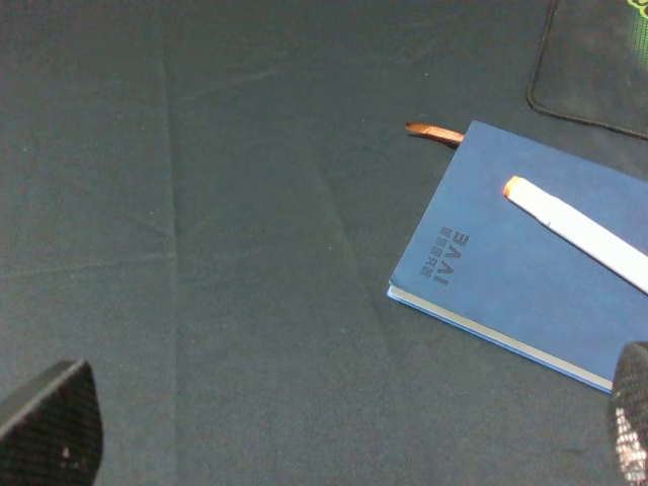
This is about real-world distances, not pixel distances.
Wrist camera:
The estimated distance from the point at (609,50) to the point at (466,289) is 27.4cm.
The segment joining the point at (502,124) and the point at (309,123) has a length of 14.7cm.
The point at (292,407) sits 35.5cm from the camera.
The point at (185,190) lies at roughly 43.5cm from the camera.
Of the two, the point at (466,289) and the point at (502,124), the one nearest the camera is the point at (466,289).
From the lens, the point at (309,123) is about 46.9cm away.
